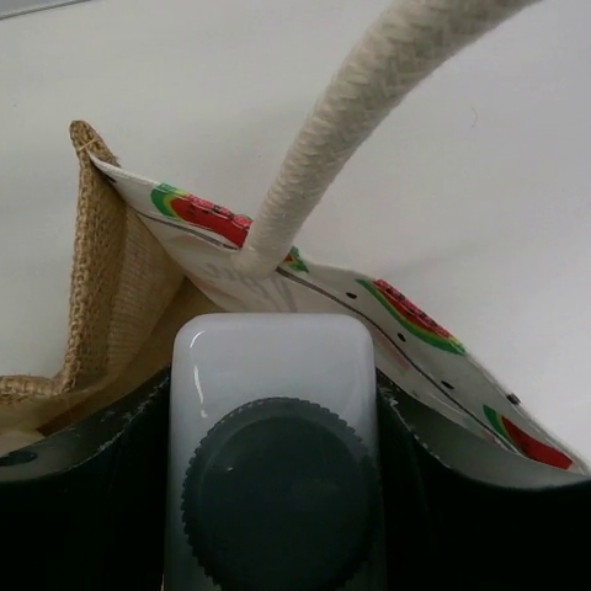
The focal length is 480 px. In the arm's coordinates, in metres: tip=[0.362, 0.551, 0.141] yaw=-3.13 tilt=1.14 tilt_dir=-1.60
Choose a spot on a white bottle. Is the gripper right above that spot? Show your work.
White bottle: at (275, 507)
Spot straight below the gripper: (269, 365)
Error right in the image ~ -0.004 m
Error up in the image ~ -0.032 m
Image right, in the arm's axes = (cos(yaw), sin(yaw)) = (cos(-3.13), sin(-3.13)) = (-1.000, -0.012)
Image up, in the arm's axes = (-sin(yaw), cos(yaw)) = (0.012, -1.000)
Move = error right * image right + error up * image up = -0.004 * (-1.000, -0.012) + (-0.032) * (0.012, -1.000) = (0.004, 0.032) m
Target = tip + move = (0.362, 0.551) + (0.004, 0.032) = (0.366, 0.583) m
Length of the move = sqrt(0.004**2 + 0.032**2) = 0.032 m
Lined up (within 0.02 m)? 0.032 >= 0.02, so no
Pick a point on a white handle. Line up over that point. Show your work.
White handle: at (418, 33)
Spot straight below the gripper: (269, 365)
Error right in the image ~ 0.007 m
Error up in the image ~ 0.025 m
Image right, in the arm's axes = (cos(yaw), sin(yaw)) = (cos(-3.13), sin(-3.13)) = (-1.000, -0.012)
Image up, in the arm's axes = (-sin(yaw), cos(yaw)) = (0.012, -1.000)
Move = error right * image right + error up * image up = 0.007 * (-1.000, -0.012) + 0.025 * (0.012, -1.000) = (-0.007, -0.025) m
Target = tip + move = (0.362, 0.551) + (-0.007, -0.025) = (0.355, 0.526) m
Length of the move = sqrt((-0.007)**2 + (-0.025)**2) = 0.026 m
Already lined up (within 0.02 m)? 0.026 >= 0.02, so no
